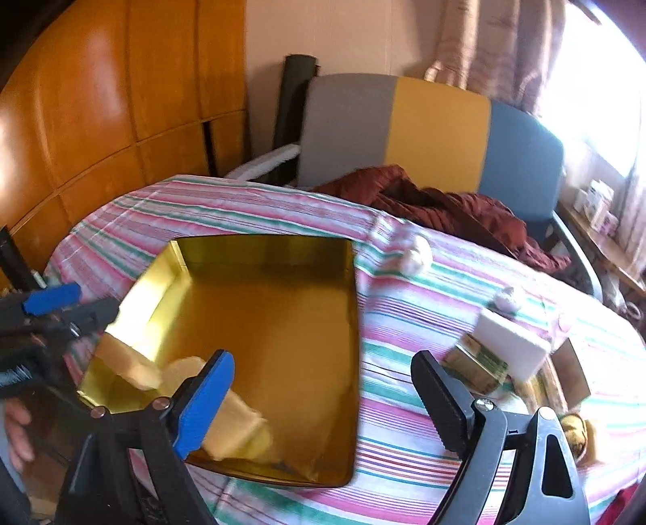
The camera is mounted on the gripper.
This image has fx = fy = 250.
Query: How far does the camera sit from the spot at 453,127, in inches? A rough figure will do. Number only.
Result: 27
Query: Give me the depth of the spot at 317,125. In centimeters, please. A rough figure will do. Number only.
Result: 90
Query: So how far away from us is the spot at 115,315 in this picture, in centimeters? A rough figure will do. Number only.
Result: 11
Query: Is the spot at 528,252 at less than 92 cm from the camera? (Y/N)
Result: Y
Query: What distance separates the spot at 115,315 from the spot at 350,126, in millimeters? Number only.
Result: 1013
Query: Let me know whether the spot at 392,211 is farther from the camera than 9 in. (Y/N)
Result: Y
